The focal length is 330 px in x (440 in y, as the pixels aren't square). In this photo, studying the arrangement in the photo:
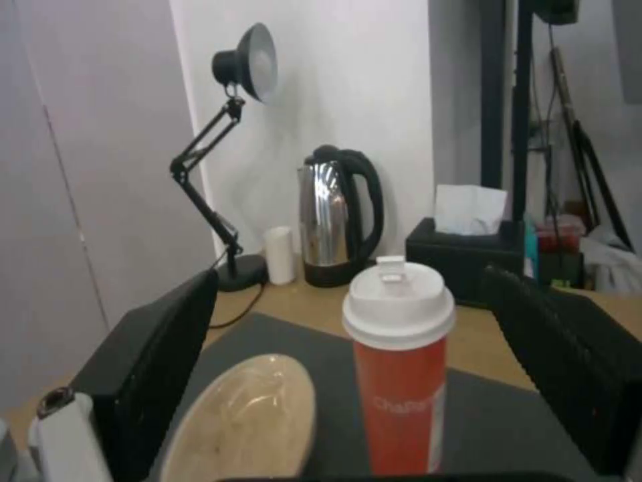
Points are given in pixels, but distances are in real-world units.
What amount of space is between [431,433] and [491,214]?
0.432 metres

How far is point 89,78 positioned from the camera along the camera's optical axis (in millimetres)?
951

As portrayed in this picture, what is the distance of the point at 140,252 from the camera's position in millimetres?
1110

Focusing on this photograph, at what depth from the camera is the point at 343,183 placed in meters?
0.713

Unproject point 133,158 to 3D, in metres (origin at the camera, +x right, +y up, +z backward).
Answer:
(-0.612, 0.210, -1.057)

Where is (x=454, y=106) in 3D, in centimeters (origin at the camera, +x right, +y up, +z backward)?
(29.7, 22.8, -71.7)

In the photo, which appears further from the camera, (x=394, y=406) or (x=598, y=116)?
(x=598, y=116)

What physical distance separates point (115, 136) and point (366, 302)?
1070 millimetres

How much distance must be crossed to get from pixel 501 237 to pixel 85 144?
44.61 inches

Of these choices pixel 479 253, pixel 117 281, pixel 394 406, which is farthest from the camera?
pixel 117 281

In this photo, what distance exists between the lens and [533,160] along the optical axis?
138.8 cm

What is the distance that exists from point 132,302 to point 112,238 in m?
0.178

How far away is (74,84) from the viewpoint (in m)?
0.936

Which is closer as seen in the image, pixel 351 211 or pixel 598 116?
pixel 351 211

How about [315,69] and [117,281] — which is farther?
[117,281]

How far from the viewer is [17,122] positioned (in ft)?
2.886

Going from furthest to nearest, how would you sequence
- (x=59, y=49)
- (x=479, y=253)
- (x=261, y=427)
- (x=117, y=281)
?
(x=117, y=281) → (x=59, y=49) → (x=479, y=253) → (x=261, y=427)

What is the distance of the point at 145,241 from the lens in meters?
1.115

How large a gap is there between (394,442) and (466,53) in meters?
0.711

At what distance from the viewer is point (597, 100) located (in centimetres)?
199.3

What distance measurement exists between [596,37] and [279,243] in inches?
89.65

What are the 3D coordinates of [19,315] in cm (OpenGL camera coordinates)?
(-85.6, -15.2, -91.9)

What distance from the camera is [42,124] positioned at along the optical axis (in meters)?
0.913
